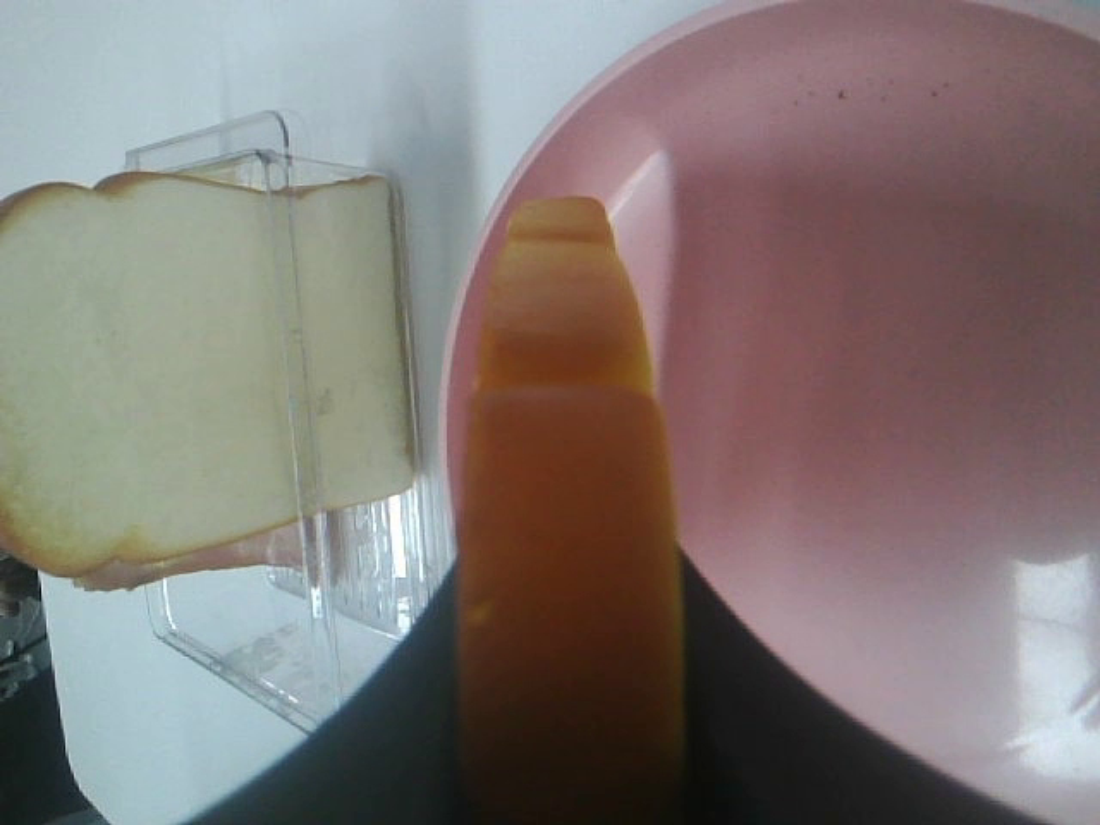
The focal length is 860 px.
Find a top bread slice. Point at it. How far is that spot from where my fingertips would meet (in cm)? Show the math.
Where the fingertips would meet: at (552, 603), depth ~ 12.0 cm
Top bread slice: at (146, 370), depth ~ 21.9 cm
Forward = object depth - fingertip depth = 21.9 - 12.0 = 9.9 cm
Right of the fingertips ~ -10.2 cm
Down from the fingertips ~ -3.4 cm
Distance = sqrt(forward**2 + right**2 + down**2) = sqrt(9.9**2 + (-10.2)**2 + (-3.4)**2) = 14.6 cm
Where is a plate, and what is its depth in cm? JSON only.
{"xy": [849, 188], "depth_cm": 17.6}
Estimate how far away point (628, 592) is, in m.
0.073
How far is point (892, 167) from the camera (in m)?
0.170
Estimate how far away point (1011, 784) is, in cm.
16.6
